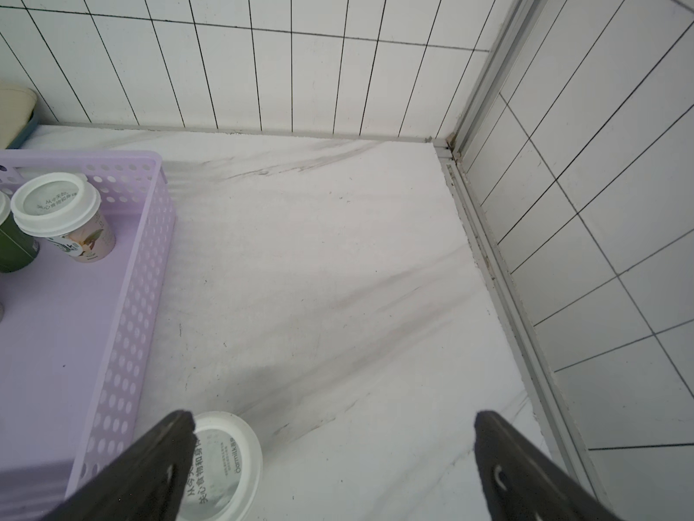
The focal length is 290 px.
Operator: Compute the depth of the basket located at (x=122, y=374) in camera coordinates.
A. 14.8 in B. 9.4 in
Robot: B
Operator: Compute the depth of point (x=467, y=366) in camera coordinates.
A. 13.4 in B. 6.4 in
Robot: A
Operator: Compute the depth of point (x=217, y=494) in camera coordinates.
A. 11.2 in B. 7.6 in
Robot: B
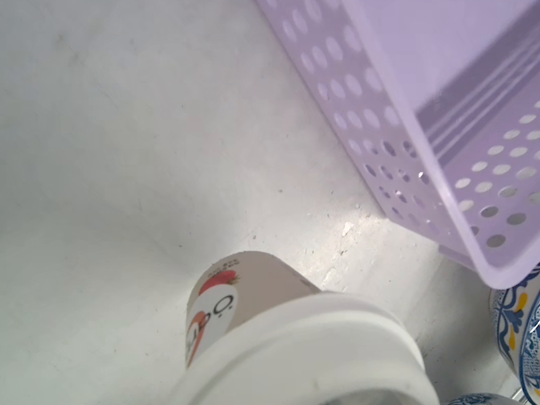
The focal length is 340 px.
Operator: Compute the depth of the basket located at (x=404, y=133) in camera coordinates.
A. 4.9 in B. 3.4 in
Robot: A
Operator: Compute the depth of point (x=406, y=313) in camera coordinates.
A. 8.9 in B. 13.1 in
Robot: A
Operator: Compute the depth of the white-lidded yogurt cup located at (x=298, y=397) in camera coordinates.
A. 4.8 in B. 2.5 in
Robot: B
